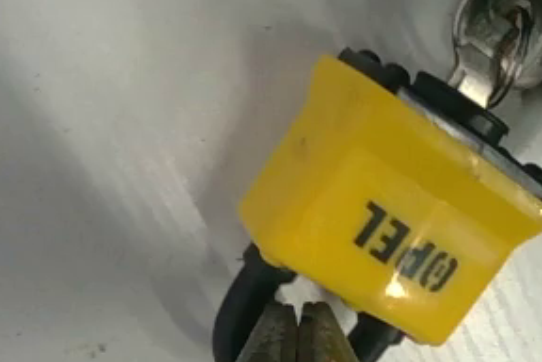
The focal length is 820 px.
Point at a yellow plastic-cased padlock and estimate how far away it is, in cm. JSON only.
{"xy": [381, 206], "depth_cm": 13.5}
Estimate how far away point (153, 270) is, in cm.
15.4
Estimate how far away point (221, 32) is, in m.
0.148
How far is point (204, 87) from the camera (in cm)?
14.9
